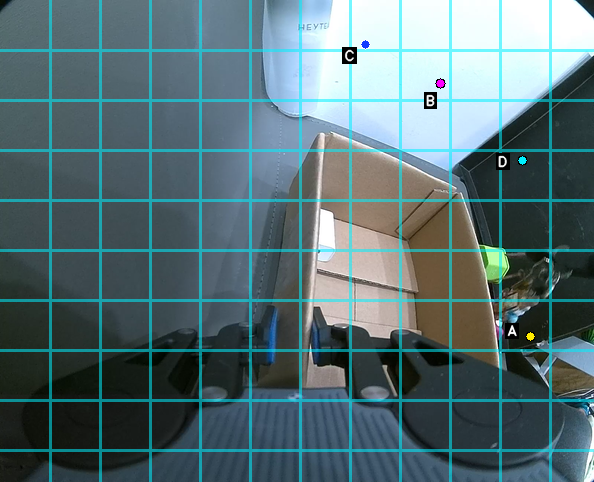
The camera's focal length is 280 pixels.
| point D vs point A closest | point A |
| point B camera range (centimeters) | 26 |
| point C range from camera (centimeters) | 23 |
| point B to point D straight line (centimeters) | 19 |
